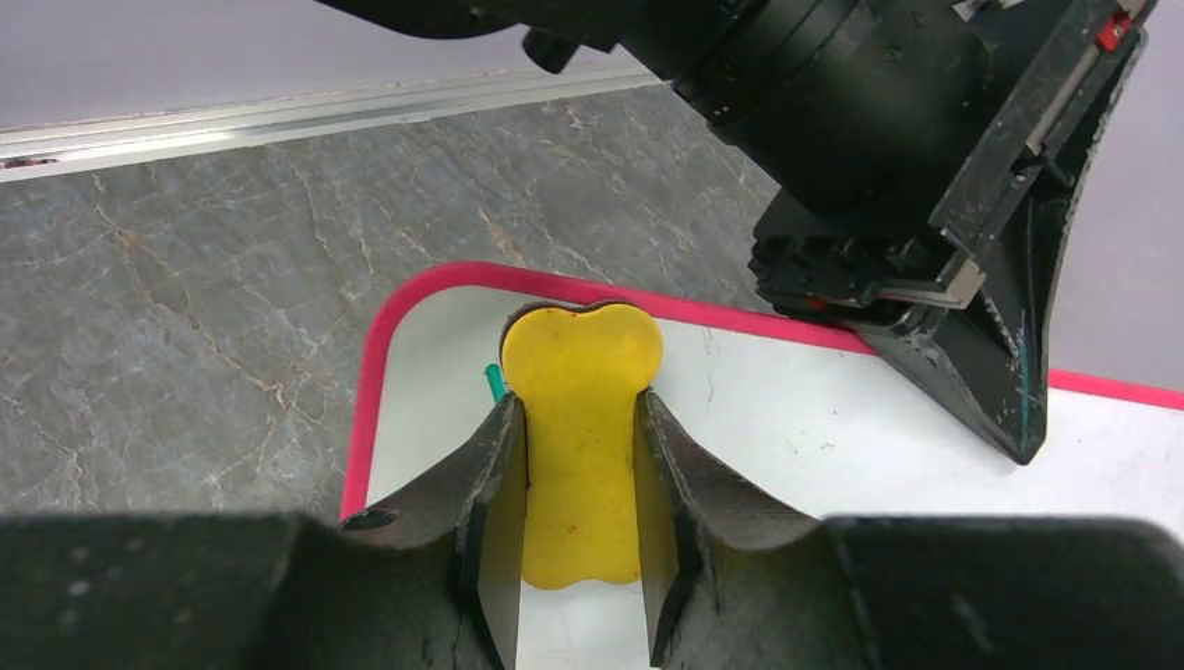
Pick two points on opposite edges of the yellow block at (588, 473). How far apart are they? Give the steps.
True size: about 6.2 cm
Edge pixels: (579, 312), (594, 578)
Apparent size = sqrt((594 - 579)^2 + (578 - 312)^2) = 266 px
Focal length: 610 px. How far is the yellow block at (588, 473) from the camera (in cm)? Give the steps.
Distance from the camera = focal length * true size / apparent size = 610 * 6.2 / 266 = 14.2 cm
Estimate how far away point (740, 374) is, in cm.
17.5
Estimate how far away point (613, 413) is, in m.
0.138
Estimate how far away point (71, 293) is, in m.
0.313
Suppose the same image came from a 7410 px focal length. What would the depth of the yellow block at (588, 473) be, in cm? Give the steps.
Distance from the camera = focal length * true size / apparent size = 7410 * 6.2 / 266 = 172.7 cm
